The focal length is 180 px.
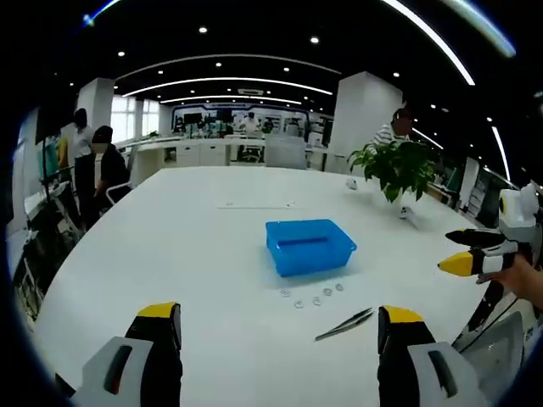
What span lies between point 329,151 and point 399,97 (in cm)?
175.0

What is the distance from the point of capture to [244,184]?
0.74m

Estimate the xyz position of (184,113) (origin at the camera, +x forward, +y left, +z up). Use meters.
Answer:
(4.430, 3.103, 3.398)

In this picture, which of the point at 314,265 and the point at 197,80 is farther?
the point at 197,80

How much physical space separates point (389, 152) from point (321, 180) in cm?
40.1

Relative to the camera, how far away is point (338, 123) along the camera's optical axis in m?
3.01

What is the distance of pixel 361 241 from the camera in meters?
0.46

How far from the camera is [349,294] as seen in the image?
0.29 metres

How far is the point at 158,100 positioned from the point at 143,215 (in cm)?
644.6

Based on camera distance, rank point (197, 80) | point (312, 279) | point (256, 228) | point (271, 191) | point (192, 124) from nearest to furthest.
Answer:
point (312, 279), point (256, 228), point (271, 191), point (197, 80), point (192, 124)

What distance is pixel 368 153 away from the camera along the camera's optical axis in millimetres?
672

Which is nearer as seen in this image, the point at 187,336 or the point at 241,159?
the point at 187,336

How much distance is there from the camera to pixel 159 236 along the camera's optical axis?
0.37m

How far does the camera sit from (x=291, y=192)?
716mm

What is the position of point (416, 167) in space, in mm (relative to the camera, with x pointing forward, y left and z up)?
(540, -536, 202)

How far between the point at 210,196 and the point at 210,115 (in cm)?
520.9

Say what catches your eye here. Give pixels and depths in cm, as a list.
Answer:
- blue container [310,244]: 41.8 cm

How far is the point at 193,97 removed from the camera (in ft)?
13.68
